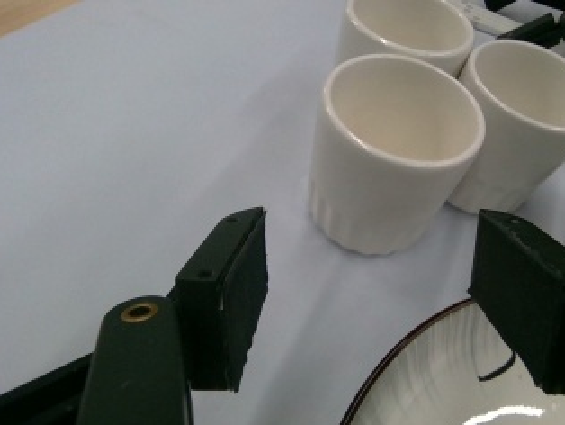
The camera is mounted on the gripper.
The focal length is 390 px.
Is the cup more than 3.4 cm wide from edge to edge?
=> Yes
Which way in the image, up or down, should the robot move the bowl at 425,391 to put it at the cup?
=> up
